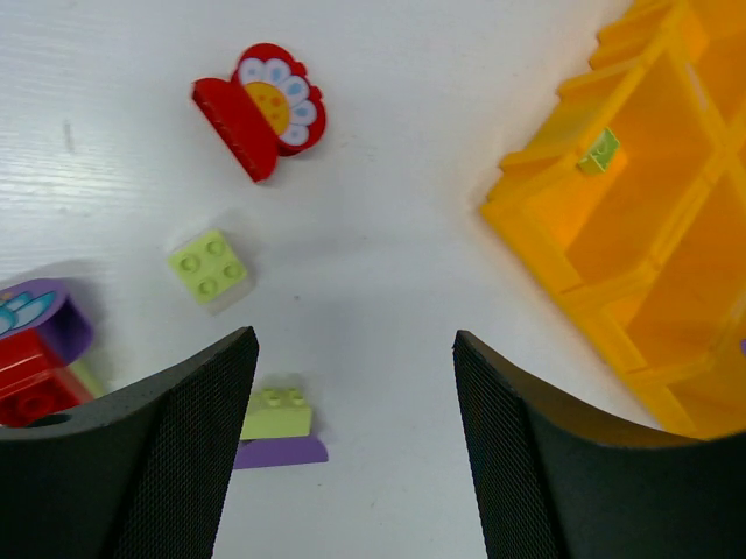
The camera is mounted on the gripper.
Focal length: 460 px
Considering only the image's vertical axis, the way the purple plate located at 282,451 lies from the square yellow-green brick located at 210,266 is down.
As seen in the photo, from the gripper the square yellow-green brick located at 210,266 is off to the left.
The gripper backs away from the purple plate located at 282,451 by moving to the right.
